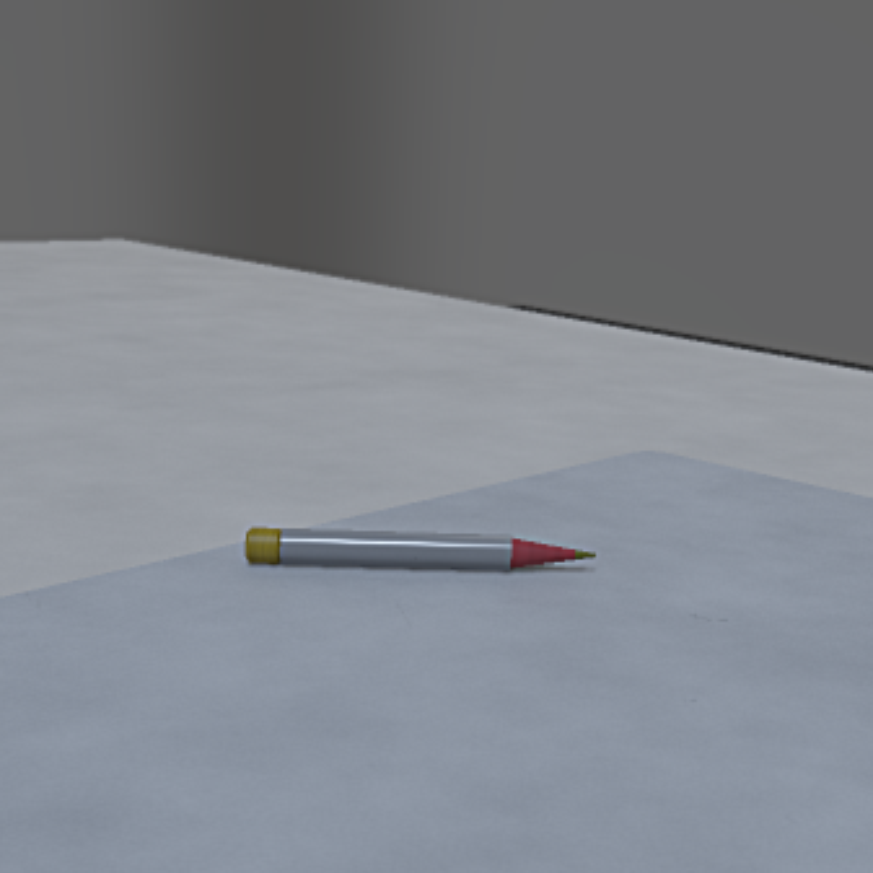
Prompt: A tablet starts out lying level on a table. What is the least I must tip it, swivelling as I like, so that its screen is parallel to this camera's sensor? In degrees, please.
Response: 78°

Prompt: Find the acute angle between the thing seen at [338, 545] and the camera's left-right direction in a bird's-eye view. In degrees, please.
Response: 1°

